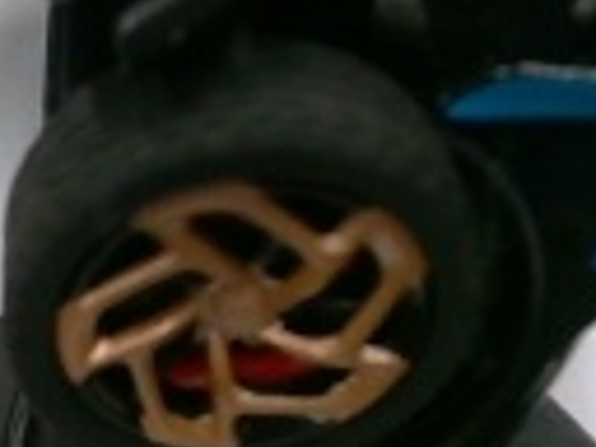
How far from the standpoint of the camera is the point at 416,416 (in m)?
0.068

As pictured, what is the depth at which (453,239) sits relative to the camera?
0.193ft

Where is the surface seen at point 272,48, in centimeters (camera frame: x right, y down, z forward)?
(-0.2, -1.0, 5.9)

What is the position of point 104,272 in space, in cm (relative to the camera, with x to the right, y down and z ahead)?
(-1.1, 0.3, 5.8)

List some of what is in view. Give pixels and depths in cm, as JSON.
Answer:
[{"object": "gold hub", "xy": [239, 318], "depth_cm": 6.0}]

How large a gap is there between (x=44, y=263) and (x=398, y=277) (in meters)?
0.020

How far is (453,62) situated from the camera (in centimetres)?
6.1

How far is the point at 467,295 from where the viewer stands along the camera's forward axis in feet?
0.199

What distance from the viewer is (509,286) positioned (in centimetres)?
6.5

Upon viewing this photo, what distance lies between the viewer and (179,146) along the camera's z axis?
54 millimetres

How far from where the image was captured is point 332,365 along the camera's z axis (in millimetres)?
62

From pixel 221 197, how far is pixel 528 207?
0.061 ft

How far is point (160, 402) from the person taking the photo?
61 millimetres

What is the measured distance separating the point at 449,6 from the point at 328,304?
1.8 centimetres
